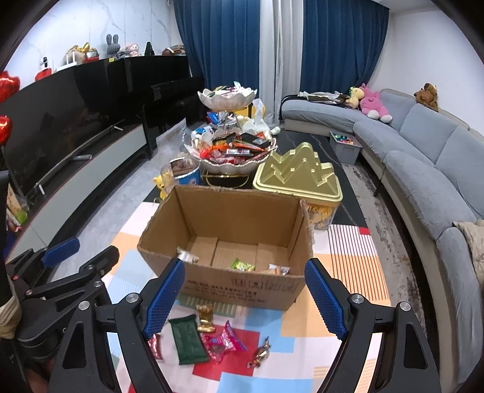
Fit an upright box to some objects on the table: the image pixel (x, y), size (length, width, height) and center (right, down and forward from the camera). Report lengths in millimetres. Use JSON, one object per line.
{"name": "gold wrapped candy", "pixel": [262, 352], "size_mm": [59, 21, 20], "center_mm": [29, 250, 216]}
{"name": "red candy packet", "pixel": [217, 347], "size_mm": [59, 54, 42], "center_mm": [-33, 230, 224]}

